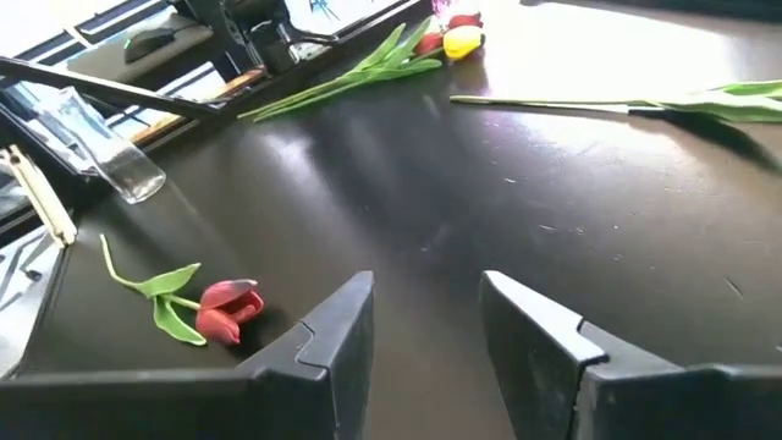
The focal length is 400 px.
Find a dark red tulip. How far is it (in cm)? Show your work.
Pixel: (232, 303)
Opposite edges: (222, 341), (237, 280)
Span in the image = √((237 - 222)² + (341 - 280)²) = 63 px
Physical span ≈ 4.4 cm
Distance from the camera = focal length × physical span / span in the image = 400 × 4.4 / 63 = 27.9 cm
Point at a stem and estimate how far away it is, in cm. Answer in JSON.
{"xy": [120, 280], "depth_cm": 39.2}
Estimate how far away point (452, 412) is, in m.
0.212
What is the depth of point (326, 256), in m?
0.329
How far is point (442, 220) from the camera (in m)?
0.313
